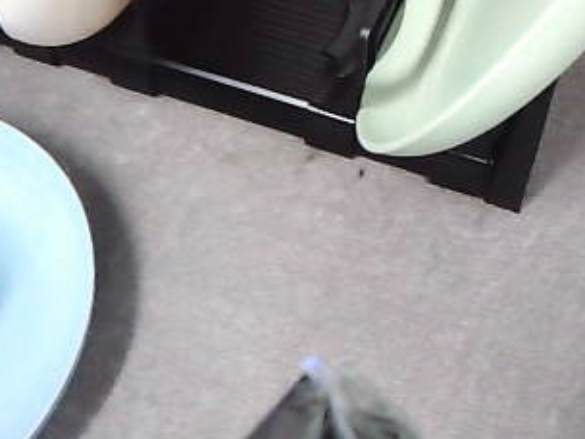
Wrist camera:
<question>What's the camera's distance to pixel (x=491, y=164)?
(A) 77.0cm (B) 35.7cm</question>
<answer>(B)</answer>
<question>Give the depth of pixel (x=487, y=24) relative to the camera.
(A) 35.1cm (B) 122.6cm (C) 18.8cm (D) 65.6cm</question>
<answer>(A)</answer>
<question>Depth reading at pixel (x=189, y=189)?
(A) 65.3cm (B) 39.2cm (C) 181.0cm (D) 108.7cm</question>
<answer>(B)</answer>
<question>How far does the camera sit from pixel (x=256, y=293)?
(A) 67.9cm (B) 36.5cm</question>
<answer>(B)</answer>
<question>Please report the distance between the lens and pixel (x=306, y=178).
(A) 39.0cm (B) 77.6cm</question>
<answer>(A)</answer>
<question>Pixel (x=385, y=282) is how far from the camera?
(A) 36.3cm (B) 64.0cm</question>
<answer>(A)</answer>
